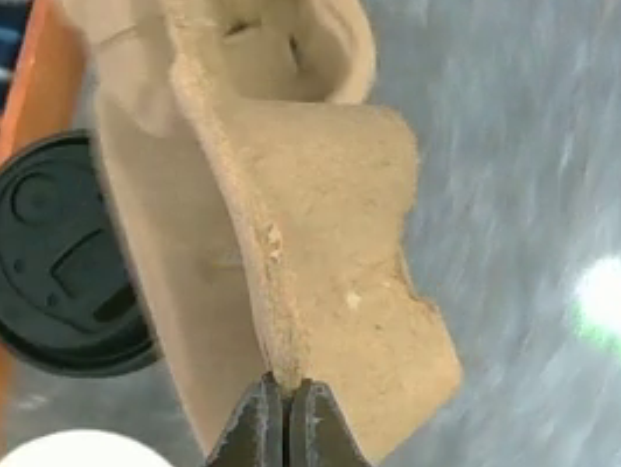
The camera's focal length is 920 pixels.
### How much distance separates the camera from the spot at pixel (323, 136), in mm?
The spot at pixel (323, 136) sits about 157mm away.

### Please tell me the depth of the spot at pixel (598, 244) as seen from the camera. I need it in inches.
Depth: 15.4in.

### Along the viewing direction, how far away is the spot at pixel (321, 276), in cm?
About 15.5cm from the camera.

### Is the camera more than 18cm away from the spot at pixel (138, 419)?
Yes

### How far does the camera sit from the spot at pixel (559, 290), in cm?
Around 38.8cm.

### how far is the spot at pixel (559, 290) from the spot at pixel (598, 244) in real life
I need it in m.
About 0.026m.

